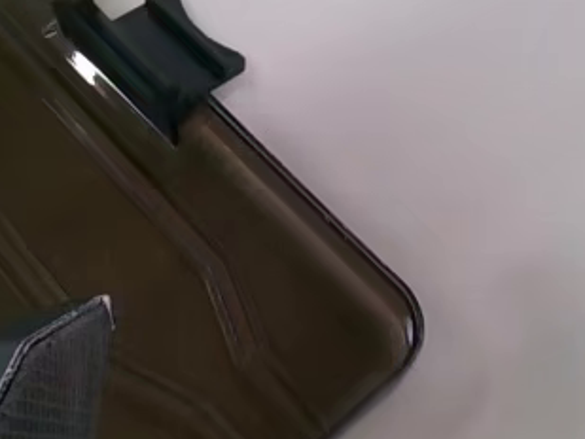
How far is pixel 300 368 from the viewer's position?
0.158 m

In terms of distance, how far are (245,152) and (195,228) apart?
0.023 metres

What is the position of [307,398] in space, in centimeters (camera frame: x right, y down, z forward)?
(0.3, 3.8, 15.5)

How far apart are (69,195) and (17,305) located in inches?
1.16

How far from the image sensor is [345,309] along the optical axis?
163 millimetres

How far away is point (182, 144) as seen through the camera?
0.605 feet

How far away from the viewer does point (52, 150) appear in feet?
0.606

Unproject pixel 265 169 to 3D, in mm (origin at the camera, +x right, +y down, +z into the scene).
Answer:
(-6, -12, 180)

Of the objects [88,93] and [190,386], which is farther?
[88,93]

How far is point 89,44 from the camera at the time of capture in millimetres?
195

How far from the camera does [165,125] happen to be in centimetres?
18.4

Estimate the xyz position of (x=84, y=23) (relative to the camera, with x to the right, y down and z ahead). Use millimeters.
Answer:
(-54, -51, 196)

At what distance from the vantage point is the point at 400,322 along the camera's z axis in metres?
0.160

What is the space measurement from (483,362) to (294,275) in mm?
45

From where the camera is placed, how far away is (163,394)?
0.510 ft

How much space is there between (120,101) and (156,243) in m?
0.042

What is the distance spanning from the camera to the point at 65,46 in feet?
0.661

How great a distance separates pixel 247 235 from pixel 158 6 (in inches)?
2.69
